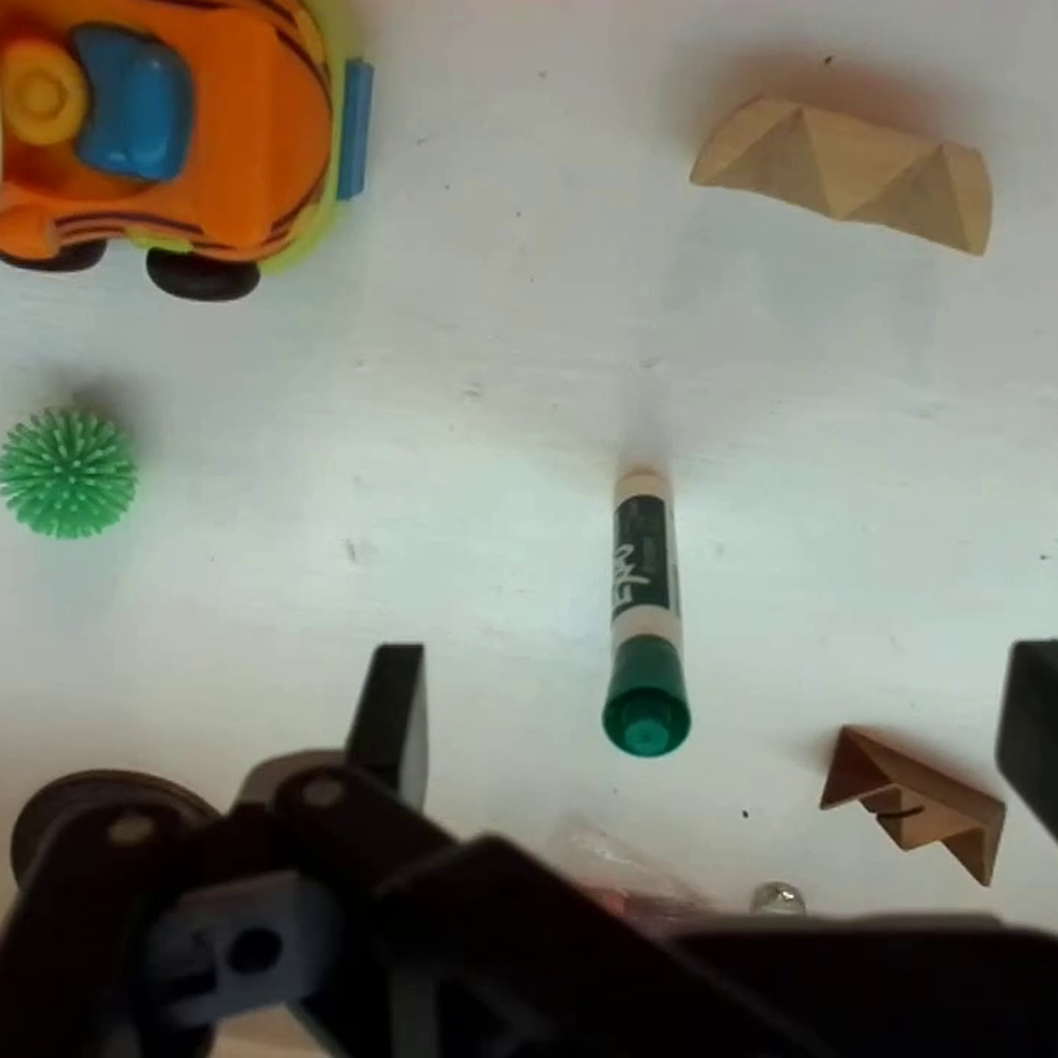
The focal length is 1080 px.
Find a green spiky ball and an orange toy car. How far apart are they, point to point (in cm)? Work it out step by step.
Green spiky ball: pixel (66, 472), depth ~ 30.1 cm
Orange toy car: pixel (159, 132), depth ~ 23.7 cm
Difference across the image ~ 8.5 cm
Depth difference = 30.1 - 23.7 = 6.4 cm
Distance = sqrt(difference across the image**2 + depth difference**2) = sqrt(8.5**2 + 6.4**2) = 10.6 cm
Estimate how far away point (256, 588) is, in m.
0.35
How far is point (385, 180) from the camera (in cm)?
28.8
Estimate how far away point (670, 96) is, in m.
0.27
